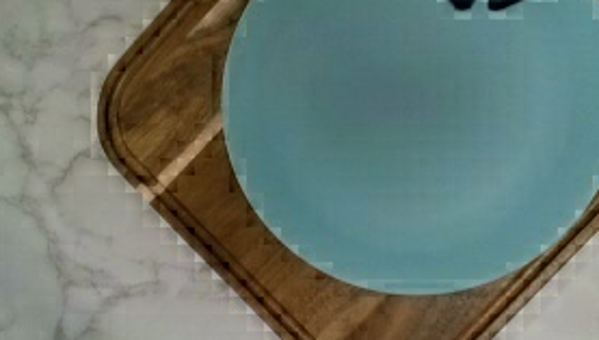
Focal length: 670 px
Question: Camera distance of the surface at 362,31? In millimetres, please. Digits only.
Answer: 448

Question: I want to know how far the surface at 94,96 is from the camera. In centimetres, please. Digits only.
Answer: 51.0

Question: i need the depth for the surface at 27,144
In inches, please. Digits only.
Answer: 20.4

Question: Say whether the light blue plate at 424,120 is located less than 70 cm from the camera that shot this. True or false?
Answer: true

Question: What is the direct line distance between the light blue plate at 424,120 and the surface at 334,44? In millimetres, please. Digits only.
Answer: 80

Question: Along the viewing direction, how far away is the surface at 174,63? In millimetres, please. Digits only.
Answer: 485

